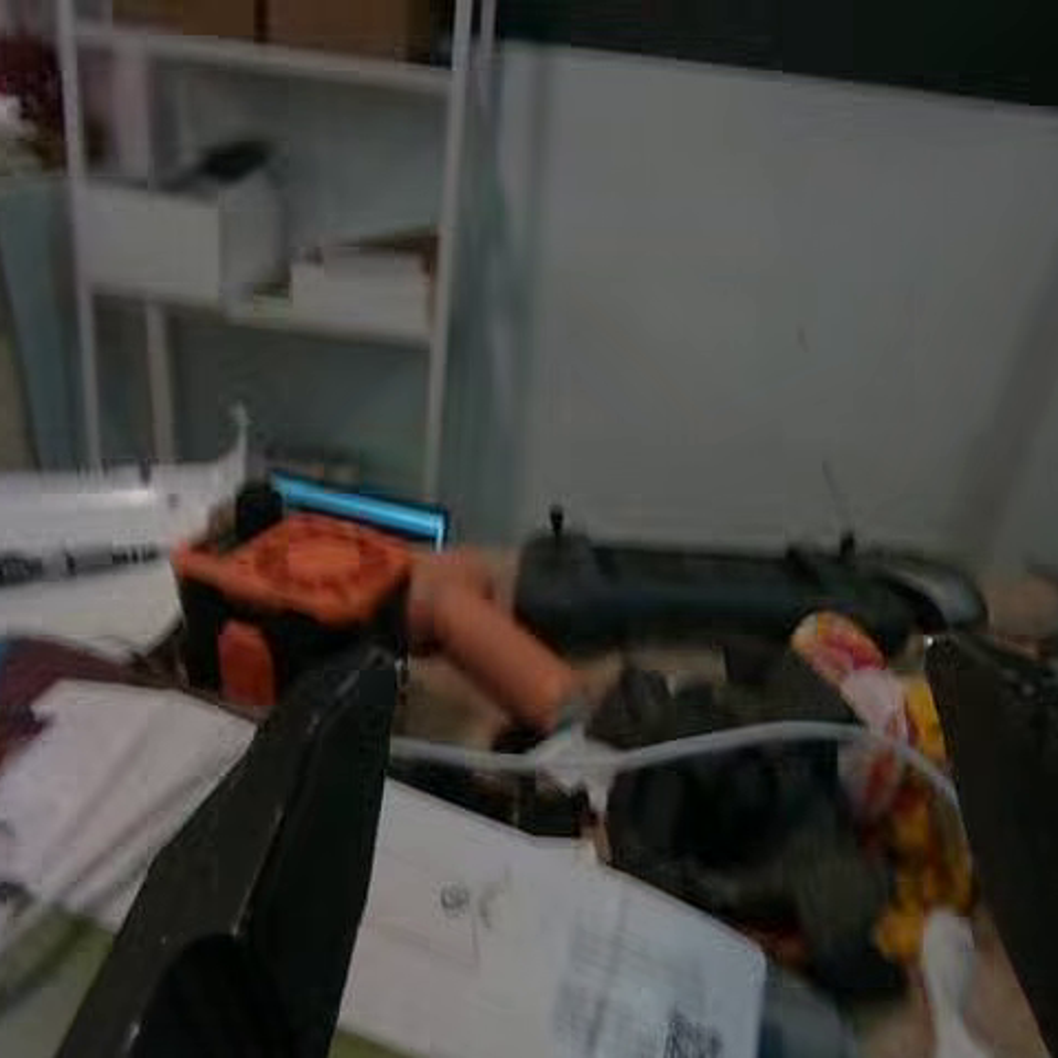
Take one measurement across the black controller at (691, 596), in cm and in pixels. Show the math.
Actual size ~ 23.7 cm
Edge pixels: (518, 573), (940, 629)
Size in the image = sqrt((940 - 518)**2 + (629 - 573)**2) = 426 px
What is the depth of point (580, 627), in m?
0.426
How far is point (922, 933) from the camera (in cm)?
30.7
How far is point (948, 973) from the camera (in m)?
0.298
